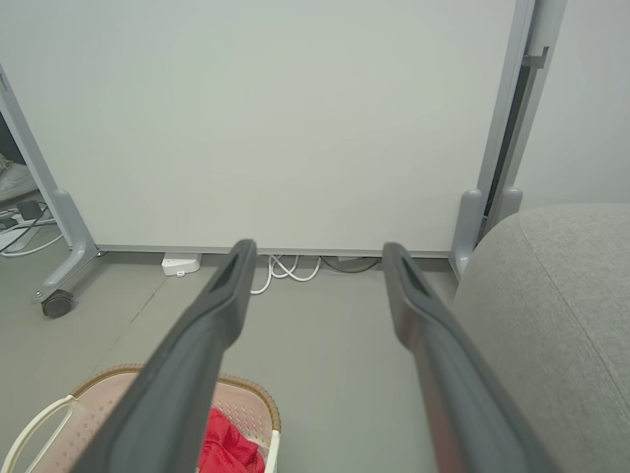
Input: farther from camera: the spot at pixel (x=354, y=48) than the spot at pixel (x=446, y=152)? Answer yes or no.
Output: no
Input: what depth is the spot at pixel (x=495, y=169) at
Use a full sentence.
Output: In this image, the depth of the spot at pixel (x=495, y=169) is roughly 62.8 cm.
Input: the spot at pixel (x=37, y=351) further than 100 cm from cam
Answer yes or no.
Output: no
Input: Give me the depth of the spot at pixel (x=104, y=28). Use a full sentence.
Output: From the lens, the spot at pixel (x=104, y=28) is about 55.9 cm away.
